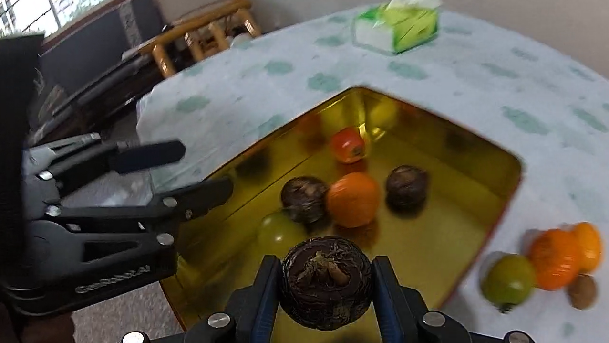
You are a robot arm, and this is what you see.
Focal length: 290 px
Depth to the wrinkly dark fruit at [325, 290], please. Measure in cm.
9.9 cm, roughly.

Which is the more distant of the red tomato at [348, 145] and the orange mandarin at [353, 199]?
The red tomato.

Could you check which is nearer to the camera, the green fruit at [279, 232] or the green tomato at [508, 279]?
Looks like the green tomato.

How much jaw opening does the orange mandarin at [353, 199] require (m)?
Roughly 0.038 m.

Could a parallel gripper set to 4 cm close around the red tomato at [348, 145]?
yes

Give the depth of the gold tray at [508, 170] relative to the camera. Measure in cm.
Maybe 19.2 cm.

